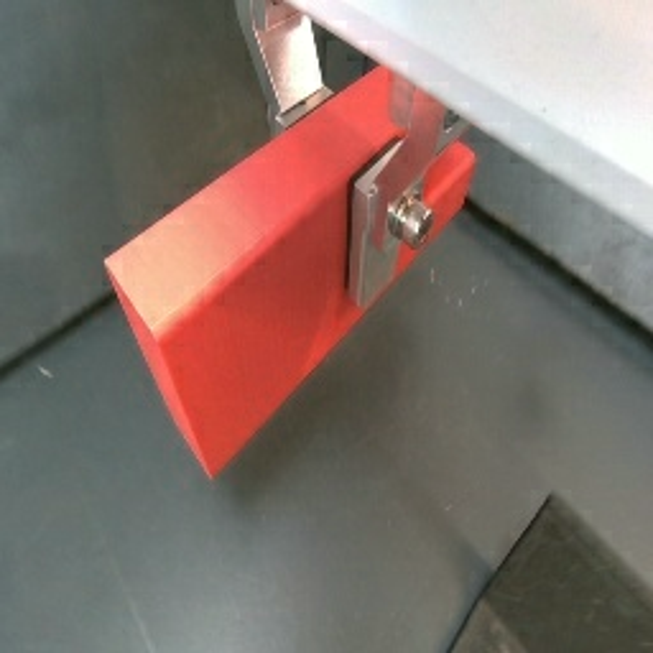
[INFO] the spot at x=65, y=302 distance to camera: 21.0 centimetres
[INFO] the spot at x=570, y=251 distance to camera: 23.0 centimetres
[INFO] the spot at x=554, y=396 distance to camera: 20.2 centimetres
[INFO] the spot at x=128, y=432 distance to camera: 19.0 centimetres
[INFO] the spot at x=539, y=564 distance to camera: 14.1 centimetres
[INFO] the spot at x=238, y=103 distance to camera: 25.3 centimetres
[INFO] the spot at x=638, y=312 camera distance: 21.2 centimetres
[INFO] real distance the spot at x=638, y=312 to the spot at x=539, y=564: 13.6 centimetres
